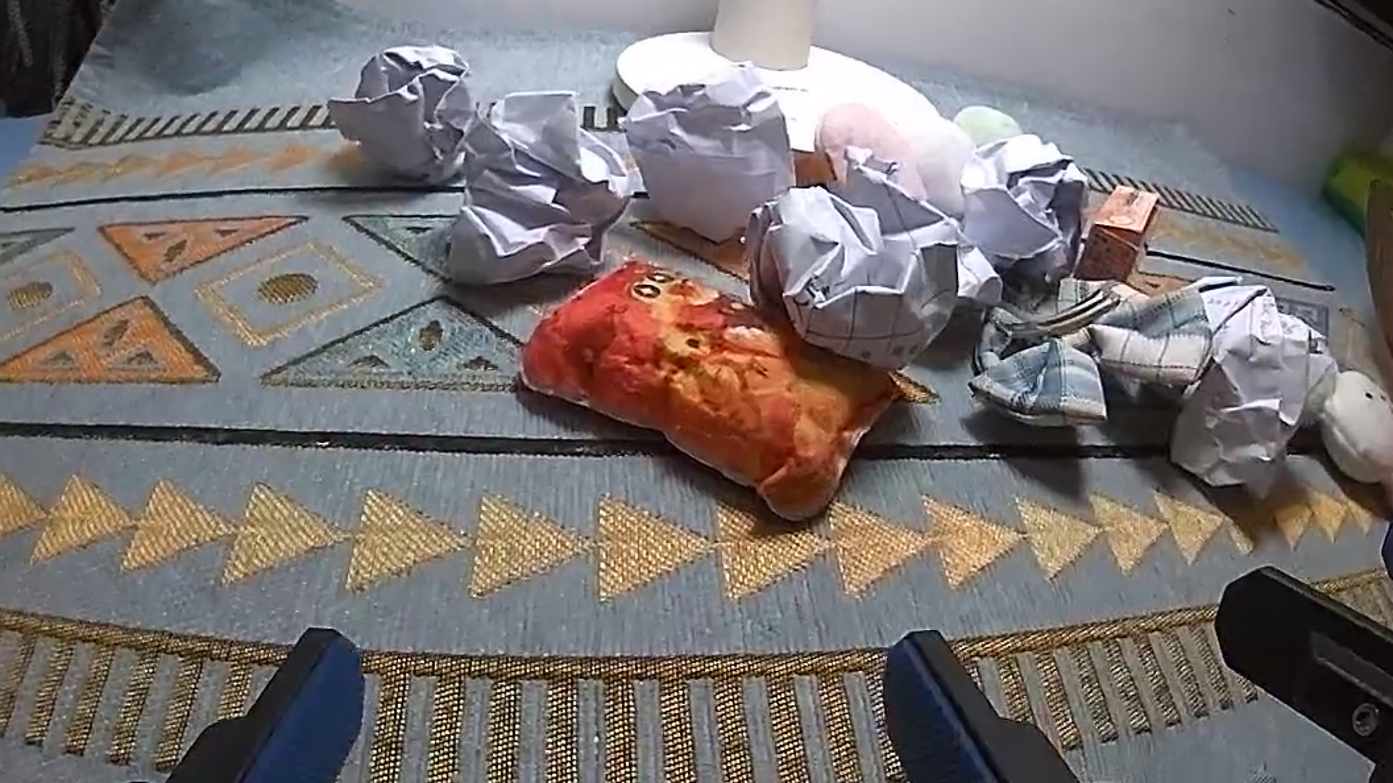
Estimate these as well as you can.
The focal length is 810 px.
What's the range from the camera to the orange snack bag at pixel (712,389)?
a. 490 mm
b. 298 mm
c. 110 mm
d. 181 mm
d.
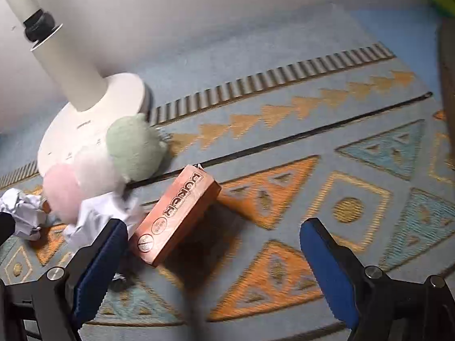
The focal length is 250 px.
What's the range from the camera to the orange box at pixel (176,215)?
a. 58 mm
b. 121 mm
b.
